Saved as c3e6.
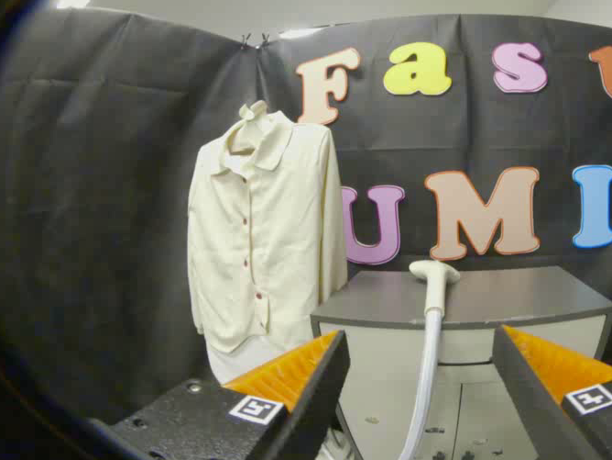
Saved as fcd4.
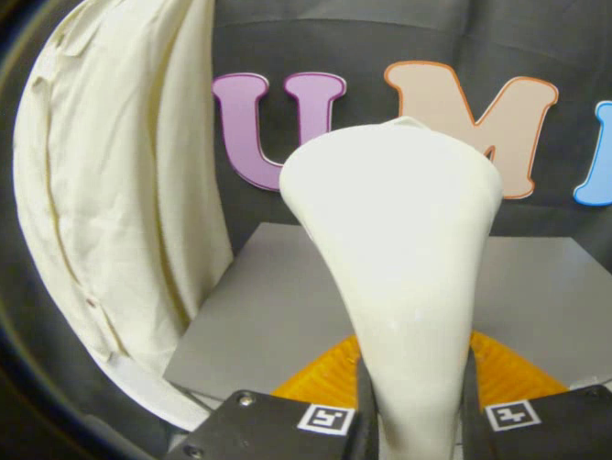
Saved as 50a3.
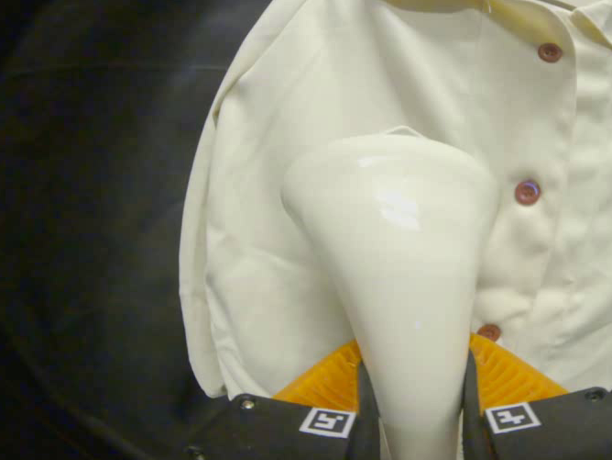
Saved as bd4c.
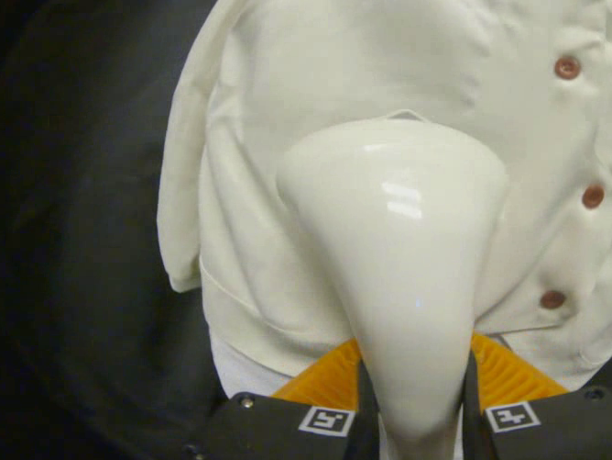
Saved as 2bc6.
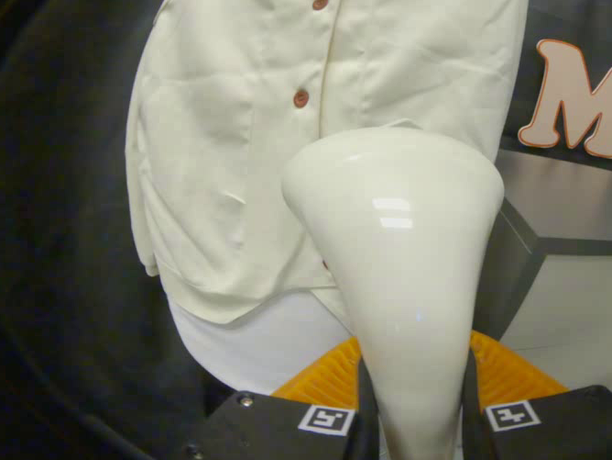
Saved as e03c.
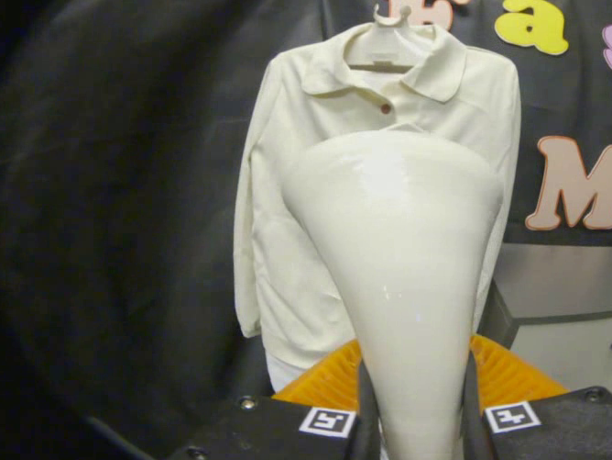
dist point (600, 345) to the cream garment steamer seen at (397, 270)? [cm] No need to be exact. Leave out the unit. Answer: 45
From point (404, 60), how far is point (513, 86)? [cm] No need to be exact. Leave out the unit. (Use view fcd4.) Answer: 21
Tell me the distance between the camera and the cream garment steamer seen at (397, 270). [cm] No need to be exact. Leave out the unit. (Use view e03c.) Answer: 10
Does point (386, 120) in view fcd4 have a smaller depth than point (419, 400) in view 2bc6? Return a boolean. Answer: false
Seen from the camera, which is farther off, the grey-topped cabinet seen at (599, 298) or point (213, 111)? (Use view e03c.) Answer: point (213, 111)
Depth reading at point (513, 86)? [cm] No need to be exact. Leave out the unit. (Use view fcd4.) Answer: 38
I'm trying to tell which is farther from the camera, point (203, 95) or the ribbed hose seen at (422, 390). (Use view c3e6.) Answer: point (203, 95)
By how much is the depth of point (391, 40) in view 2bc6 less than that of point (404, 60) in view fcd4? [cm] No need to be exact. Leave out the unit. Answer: 25
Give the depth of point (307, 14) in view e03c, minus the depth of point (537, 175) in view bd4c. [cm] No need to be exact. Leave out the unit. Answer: 55
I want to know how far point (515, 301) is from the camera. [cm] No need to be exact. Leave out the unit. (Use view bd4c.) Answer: 13
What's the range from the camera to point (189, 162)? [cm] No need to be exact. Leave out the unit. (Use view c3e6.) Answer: 98
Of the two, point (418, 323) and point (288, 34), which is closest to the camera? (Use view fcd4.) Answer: point (418, 323)
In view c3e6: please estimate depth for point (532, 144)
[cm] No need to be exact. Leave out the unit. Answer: 64
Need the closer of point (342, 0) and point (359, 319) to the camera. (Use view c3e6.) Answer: point (359, 319)
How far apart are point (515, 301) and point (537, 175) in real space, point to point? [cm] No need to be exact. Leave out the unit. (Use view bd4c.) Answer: 8
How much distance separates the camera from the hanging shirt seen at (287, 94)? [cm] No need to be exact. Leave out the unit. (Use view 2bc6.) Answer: 21
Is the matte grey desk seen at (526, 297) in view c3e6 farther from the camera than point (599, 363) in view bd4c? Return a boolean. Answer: true
